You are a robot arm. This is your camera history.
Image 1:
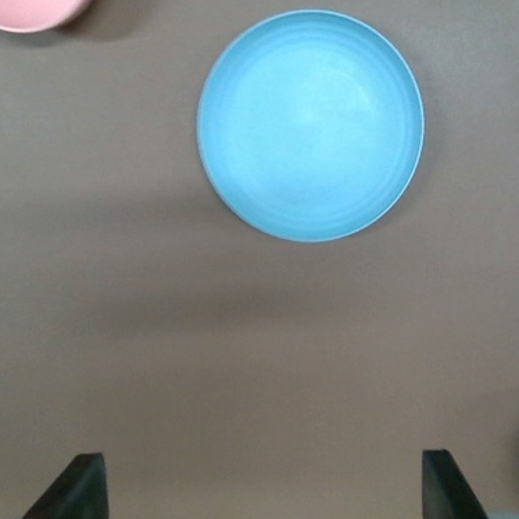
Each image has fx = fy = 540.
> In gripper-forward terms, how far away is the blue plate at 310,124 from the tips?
34.2cm.
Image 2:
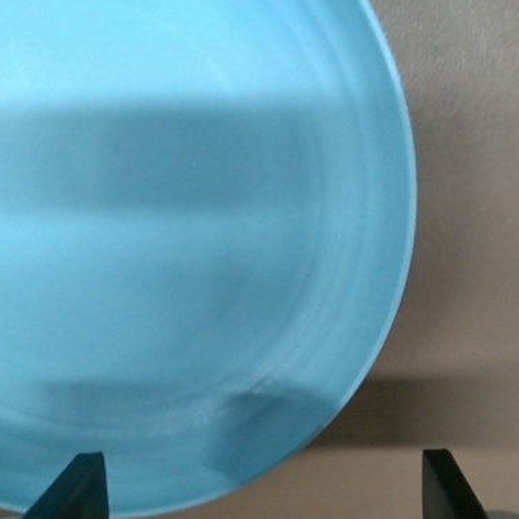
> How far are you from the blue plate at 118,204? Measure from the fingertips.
8.9cm.
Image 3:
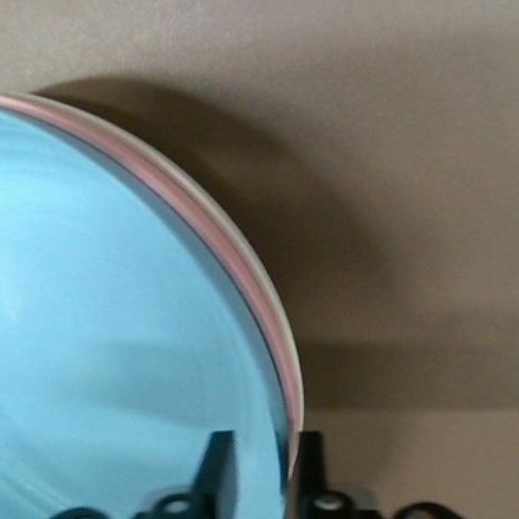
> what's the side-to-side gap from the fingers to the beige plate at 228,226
1.0cm left.
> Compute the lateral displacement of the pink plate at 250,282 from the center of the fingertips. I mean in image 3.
0.3cm left.
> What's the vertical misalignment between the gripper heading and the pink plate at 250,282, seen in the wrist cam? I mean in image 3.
5.6cm up.
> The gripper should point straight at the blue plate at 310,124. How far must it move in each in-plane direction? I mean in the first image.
2.2cm right and 14.7cm up.
